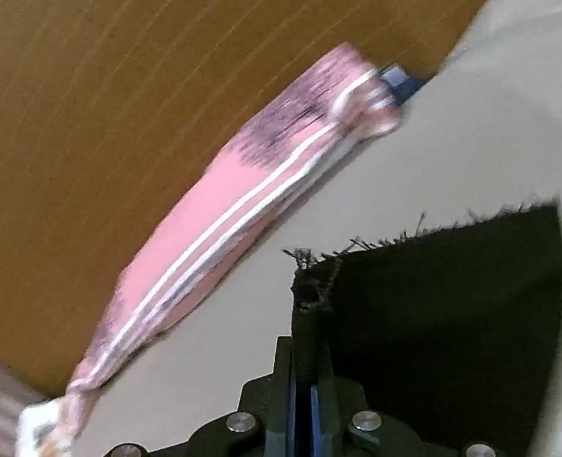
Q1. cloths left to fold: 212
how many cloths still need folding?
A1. 212 cloths

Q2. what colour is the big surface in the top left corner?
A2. it's brown.

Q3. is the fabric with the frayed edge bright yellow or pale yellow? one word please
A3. black

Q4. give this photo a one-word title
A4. fabrics

Q5. I'd like to know which is nearer the camera: the spot @ (513,134) or the spot @ (92,56). Reply in plain English.
A5. The spot @ (513,134), I think.

